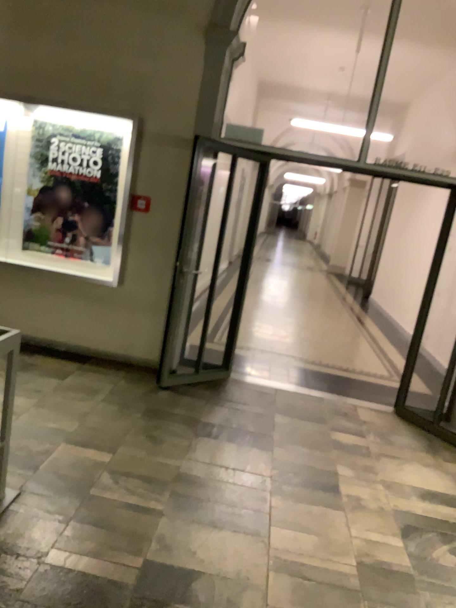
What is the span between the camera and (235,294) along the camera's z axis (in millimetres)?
4852

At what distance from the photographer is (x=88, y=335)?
4824mm

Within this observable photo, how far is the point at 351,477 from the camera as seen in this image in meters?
3.43

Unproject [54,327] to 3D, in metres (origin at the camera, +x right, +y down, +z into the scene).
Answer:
(-1.64, 0.29, 4.85)

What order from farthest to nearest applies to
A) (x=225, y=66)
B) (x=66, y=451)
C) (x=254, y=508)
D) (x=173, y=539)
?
(x=225, y=66) → (x=66, y=451) → (x=254, y=508) → (x=173, y=539)

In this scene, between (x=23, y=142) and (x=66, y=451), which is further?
(x=23, y=142)

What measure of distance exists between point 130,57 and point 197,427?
123 inches

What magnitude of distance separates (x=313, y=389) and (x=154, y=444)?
6.58 feet

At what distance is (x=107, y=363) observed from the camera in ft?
15.5

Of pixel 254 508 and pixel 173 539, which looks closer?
pixel 173 539

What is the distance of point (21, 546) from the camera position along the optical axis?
228 cm

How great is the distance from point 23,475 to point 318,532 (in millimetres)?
1634

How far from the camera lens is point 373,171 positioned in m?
4.58

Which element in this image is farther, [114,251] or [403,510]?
[114,251]

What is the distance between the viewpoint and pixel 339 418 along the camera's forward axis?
4.39 m

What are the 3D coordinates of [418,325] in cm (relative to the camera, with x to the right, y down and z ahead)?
(171, 25, 458)

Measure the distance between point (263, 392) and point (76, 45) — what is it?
3469 mm

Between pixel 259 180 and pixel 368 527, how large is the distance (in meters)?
3.09

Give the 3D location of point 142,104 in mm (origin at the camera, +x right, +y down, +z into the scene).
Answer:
(-731, -1665, 4406)

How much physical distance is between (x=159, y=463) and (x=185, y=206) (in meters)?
2.17

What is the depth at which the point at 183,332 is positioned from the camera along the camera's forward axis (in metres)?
4.40

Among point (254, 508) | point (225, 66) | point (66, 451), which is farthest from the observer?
point (225, 66)

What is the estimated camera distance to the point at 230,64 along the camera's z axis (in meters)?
4.36
